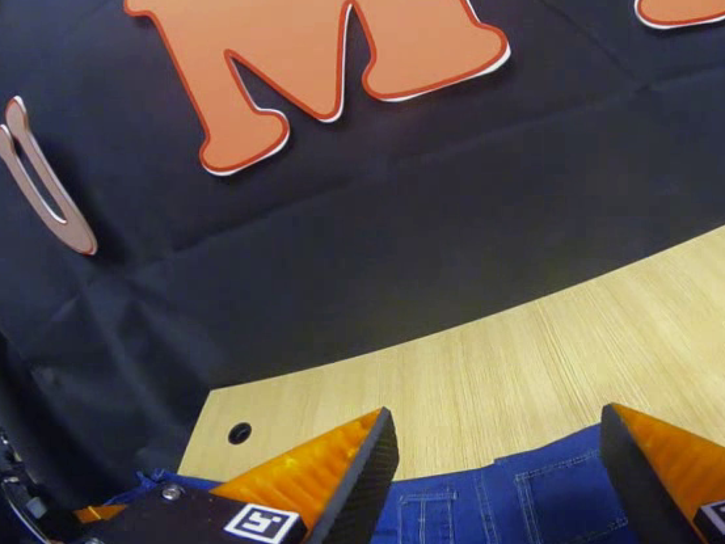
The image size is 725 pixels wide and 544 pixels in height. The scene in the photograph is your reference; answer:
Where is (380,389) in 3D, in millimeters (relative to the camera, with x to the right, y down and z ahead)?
(18, 187, 569)

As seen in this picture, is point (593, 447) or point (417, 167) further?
point (417, 167)

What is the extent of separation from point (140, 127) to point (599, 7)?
522 mm

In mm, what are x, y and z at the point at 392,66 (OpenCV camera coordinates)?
(18, -220, 356)

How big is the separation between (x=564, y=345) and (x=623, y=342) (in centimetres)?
7.4

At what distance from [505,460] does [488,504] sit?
2.29 inches

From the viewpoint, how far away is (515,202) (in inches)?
17.83

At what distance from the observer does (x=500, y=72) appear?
1.147ft

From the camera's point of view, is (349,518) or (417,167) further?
(417,167)

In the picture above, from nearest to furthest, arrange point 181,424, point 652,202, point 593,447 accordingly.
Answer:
1. point 593,447
2. point 652,202
3. point 181,424

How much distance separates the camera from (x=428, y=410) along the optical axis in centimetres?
49.1

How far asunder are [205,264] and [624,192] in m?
0.560

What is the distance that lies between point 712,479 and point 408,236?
17.47 inches

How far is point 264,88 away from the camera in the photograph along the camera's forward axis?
15.03 inches

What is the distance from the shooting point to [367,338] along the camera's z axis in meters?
0.633

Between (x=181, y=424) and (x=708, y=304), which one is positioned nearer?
(x=708, y=304)

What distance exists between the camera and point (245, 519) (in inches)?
3.24

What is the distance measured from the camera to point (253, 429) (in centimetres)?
62.7

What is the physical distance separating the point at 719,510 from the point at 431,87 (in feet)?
1.359

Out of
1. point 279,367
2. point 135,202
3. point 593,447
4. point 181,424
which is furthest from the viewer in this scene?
point 181,424

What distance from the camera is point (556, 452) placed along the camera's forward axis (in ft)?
1.113

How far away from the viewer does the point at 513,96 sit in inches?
14.36

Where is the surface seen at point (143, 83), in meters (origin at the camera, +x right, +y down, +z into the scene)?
(-0.266, -0.221, 0.383)
